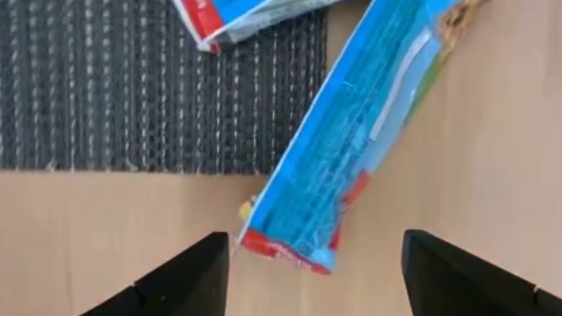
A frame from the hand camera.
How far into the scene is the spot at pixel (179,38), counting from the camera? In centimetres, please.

About 16.3 centimetres from the camera.

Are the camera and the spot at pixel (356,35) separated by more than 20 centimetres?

No

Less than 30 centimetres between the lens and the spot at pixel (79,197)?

Yes

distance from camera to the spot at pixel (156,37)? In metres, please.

0.163 metres from the camera.

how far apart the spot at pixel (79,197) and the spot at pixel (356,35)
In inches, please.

Best guess: 4.6 inches.

